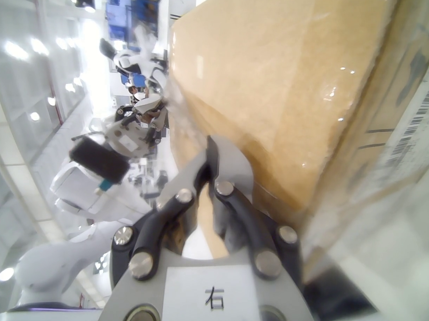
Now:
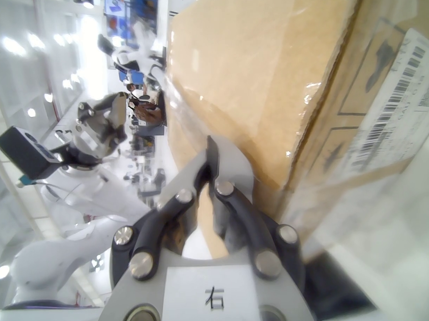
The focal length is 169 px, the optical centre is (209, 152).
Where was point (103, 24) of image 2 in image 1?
[105, 28]
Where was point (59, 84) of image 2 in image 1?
[62, 87]
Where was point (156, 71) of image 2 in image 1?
[157, 73]
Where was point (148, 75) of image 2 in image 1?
[150, 78]
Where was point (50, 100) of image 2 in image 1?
[53, 103]
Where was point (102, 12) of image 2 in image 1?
[104, 15]
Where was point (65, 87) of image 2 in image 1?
[68, 90]
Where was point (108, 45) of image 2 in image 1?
[110, 49]
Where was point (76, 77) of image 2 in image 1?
[79, 80]
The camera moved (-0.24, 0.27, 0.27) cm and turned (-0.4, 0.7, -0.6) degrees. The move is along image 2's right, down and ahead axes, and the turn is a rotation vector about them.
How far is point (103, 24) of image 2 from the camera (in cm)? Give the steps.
Match in image 1: (105, 28)
Lens distortion: too large to triangulate
Depth ≈ 464.2 cm
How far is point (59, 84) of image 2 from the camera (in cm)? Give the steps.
Match in image 1: (62, 87)
Lens distortion: too large to triangulate
Depth ≈ 500.7 cm
